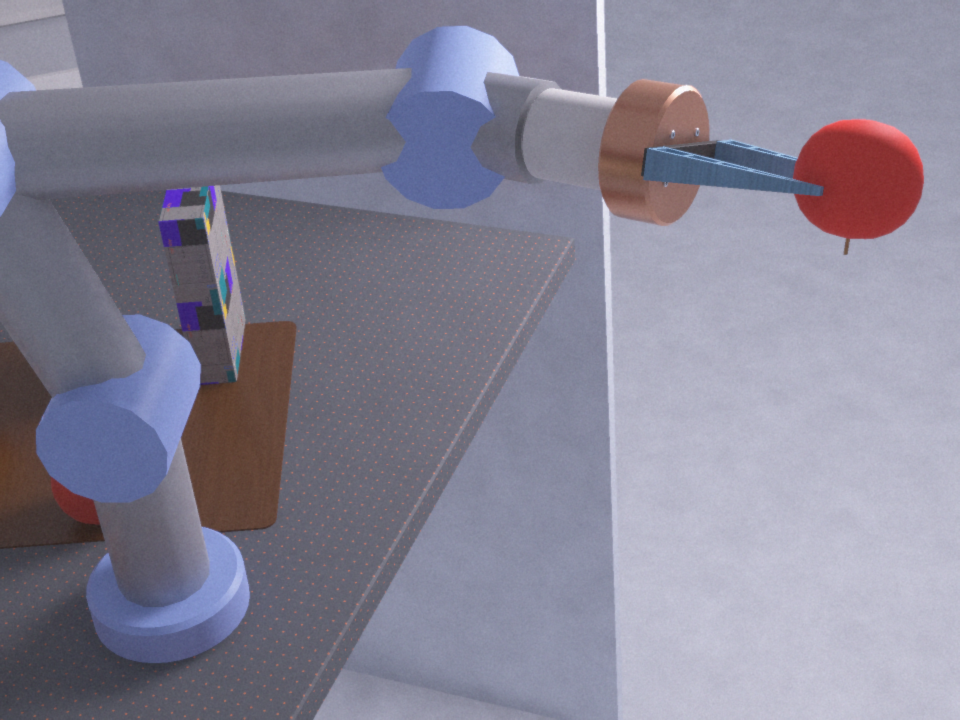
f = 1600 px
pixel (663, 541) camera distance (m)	2.32
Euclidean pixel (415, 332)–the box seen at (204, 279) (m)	0.21
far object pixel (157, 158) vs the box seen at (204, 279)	box seen at (204, 279)
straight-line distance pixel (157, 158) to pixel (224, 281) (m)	0.41
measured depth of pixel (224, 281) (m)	1.36
